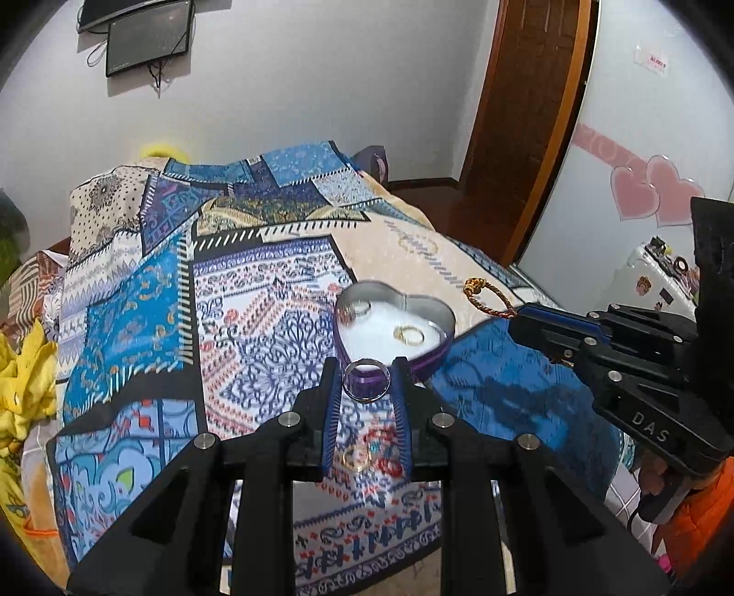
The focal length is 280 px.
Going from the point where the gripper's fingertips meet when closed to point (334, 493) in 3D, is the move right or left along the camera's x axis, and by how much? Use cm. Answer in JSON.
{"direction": "left", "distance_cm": 2.0}

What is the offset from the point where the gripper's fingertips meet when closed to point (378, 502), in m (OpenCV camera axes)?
(0.007, 0.094, 0.010)

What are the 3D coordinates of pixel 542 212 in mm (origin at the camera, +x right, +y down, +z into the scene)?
(773, -370, 1035)

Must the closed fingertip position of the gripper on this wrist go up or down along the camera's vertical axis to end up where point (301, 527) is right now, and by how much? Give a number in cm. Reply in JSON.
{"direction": "down", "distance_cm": 8.9}

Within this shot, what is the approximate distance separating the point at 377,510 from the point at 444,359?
12.8 centimetres

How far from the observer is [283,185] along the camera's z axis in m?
0.64

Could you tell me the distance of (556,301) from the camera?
1.09 metres

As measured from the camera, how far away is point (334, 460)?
159 millimetres

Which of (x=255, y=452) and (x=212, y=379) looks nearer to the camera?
(x=255, y=452)

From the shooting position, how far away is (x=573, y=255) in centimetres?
94.6

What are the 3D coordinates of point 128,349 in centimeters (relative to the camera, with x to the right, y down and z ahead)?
(-20.7, 4.7, 17.5)

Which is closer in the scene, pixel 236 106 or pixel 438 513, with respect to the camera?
pixel 438 513

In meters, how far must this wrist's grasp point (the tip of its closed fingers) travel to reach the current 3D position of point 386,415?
0.08

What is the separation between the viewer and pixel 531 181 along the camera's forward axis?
4.879 feet

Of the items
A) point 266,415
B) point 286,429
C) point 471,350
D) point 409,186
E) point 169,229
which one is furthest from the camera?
point 409,186

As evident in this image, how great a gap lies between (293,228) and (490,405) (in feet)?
0.94

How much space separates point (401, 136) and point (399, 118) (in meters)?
0.14

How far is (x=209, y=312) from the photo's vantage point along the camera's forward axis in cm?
24.0

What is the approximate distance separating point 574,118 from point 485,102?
1.10 meters

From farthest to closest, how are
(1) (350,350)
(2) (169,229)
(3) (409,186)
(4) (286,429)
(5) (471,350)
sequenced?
(3) (409,186), (2) (169,229), (5) (471,350), (1) (350,350), (4) (286,429)

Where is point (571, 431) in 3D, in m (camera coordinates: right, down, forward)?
(0.173, 0.115, 0.171)

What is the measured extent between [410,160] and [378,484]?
6.578 ft

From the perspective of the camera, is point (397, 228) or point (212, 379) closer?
point (212, 379)

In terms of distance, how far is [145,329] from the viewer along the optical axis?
19.9 cm

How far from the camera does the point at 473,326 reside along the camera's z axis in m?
0.26

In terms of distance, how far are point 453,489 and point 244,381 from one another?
18.2 centimetres

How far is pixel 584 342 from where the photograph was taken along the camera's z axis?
0.10 metres
